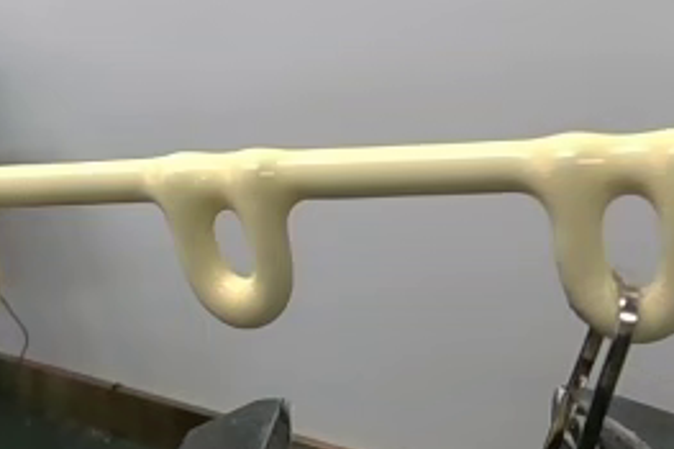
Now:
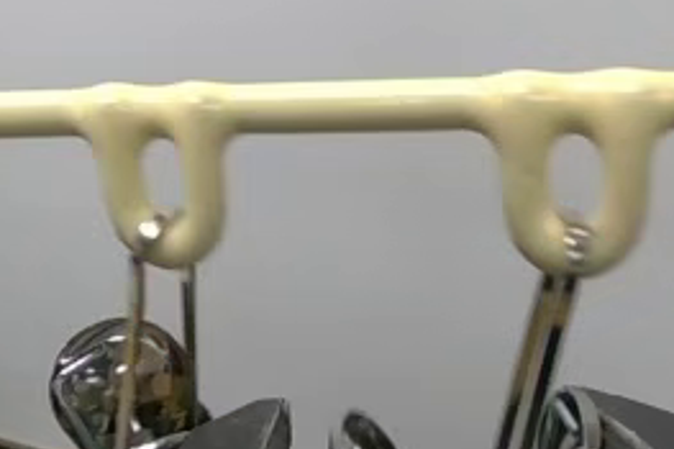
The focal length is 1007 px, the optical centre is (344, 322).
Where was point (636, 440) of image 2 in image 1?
on the gripper
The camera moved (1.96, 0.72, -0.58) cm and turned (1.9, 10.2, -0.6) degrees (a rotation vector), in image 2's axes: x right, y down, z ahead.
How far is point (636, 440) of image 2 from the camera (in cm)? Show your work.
In image 1: it moves with the camera, so can't triangulate
Depth by eye ≈ 8.6 cm
